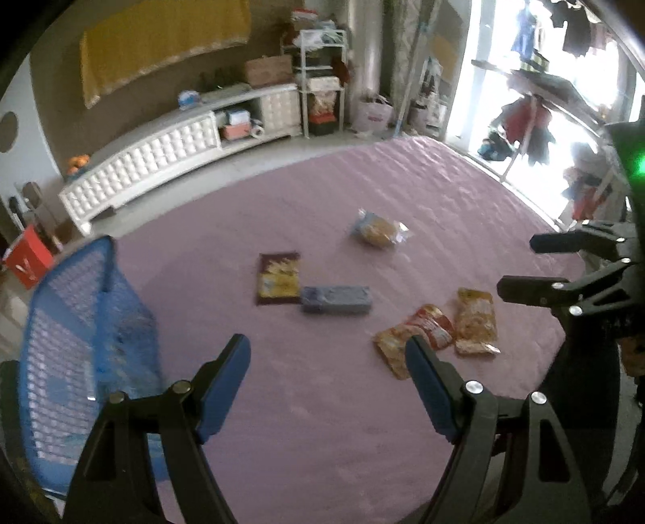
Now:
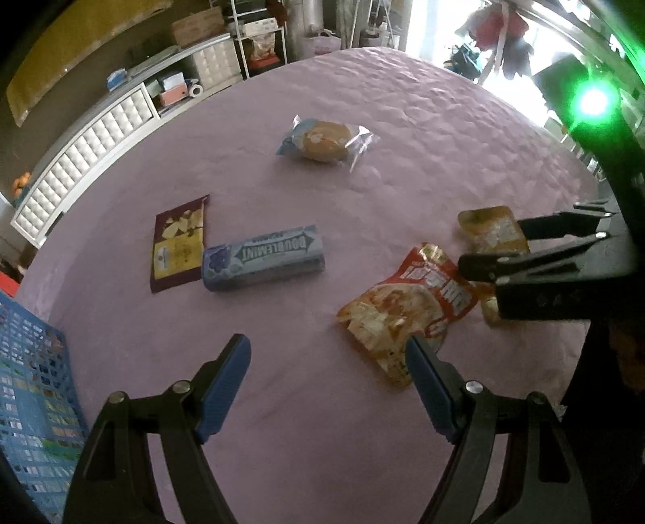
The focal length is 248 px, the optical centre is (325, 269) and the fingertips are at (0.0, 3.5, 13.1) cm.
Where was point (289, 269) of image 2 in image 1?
[353, 308]
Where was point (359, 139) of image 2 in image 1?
[401, 235]
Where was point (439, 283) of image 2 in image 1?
[431, 328]
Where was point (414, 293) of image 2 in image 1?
[416, 331]
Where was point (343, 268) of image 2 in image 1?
[381, 313]
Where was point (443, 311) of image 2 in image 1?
[431, 343]
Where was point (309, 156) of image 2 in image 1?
[368, 241]
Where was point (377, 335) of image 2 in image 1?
[392, 350]
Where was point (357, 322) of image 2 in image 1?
[383, 342]
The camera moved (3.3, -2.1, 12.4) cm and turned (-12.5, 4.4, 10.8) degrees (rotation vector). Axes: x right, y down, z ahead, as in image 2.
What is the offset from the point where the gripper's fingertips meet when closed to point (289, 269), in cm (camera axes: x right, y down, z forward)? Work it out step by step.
In image 1: (353, 308)
Lens distortion: small
Without the rotation = (353, 308) rotated by (12.5, -4.4, -10.8) degrees = (335, 250)
Parallax in x = 335 - 289 = 46 px
Pixels from centre = 335 - 325 = 10 px
Depth = (focal length · move right - pixels from centre · move ahead) / parallax = (248 · 3.3 - 10 · 12.4) / 46 = (818.4 - 124) / 46 = 694.4 / 46 = 15.1 cm
Right of the camera = (x - centre x) · depth / focal length = (289 - 325) · 15.1 / 248 = -2.2 cm
Down from the camera = (y - centre y) · depth / focal length = (269 - 269) · 15.1 / 248 = 0.0 cm
Offset = (right, down, depth) - fingertips = (-2.2, 0.0, 15.1) - (0.0, 3.5, 13.1) = (-2.2, -3.5, 2.0) cm
Would the fingertips close on that exact spot? no
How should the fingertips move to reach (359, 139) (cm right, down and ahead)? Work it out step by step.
In image 1: (401, 235)
Lens distortion: too large to triangulate
Depth ≈ 20.5 cm
Right of the camera ≈ 3.1 cm
Down from the camera ≈ -12.0 cm
Offset = (right, down, depth) - fingertips = (3.1, -12.0, 20.5) - (0.0, 3.5, 13.1) = (3.1, -15.5, 7.4) cm
Would the fingertips close on that exact spot? no
